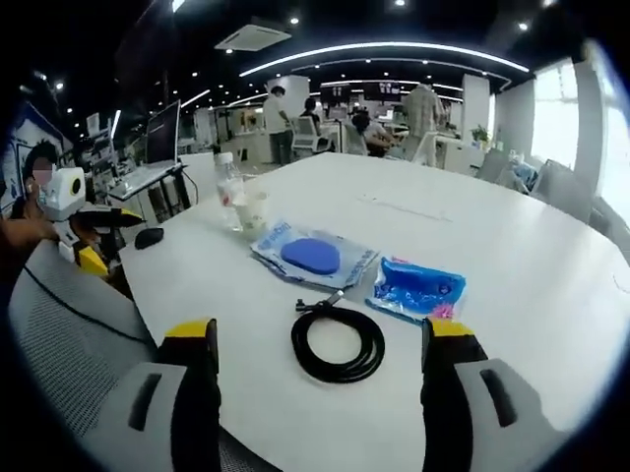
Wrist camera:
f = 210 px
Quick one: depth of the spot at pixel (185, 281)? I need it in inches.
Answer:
approximately 12.4 in
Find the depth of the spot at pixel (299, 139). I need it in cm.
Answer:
approximately 301.4 cm
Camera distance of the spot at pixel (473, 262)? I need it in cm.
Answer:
approximately 32.2 cm
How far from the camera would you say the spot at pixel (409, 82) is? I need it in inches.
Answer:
approximately 163.5 in
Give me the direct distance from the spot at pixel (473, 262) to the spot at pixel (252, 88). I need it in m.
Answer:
approximately 6.880 m
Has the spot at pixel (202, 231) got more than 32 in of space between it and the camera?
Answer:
no
